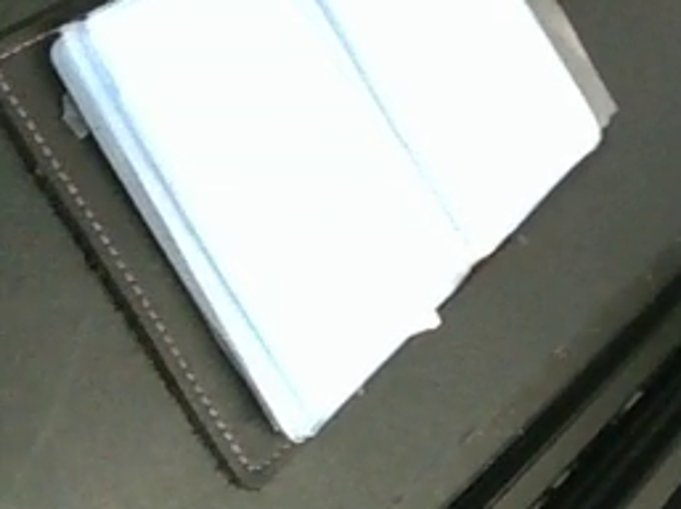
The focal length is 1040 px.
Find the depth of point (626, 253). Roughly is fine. About 31 cm
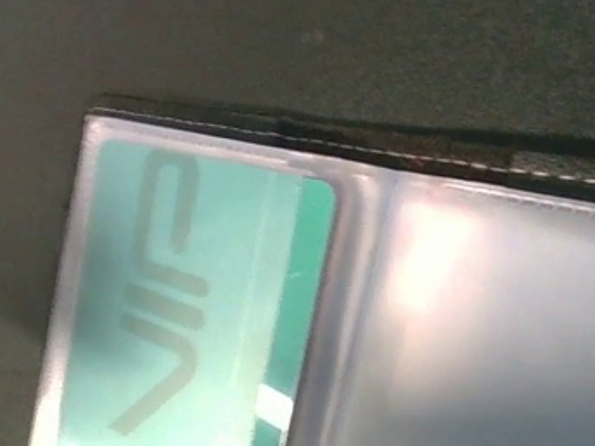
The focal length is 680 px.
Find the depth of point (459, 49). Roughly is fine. About 11 cm
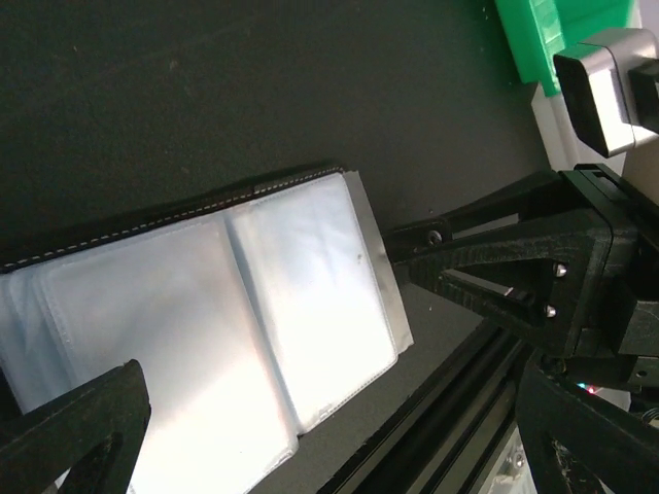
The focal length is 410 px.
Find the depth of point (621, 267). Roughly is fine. About 16 cm
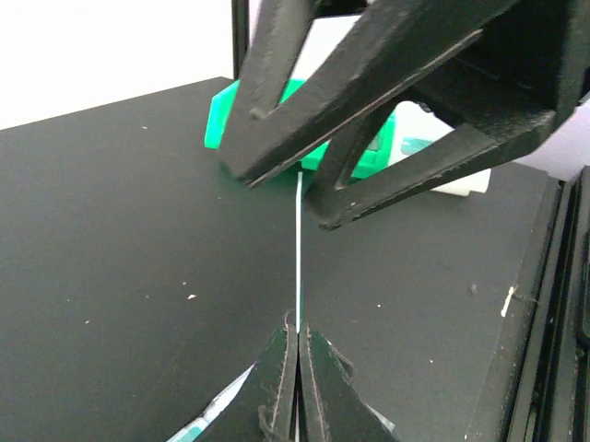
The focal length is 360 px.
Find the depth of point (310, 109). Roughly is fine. About 8 cm
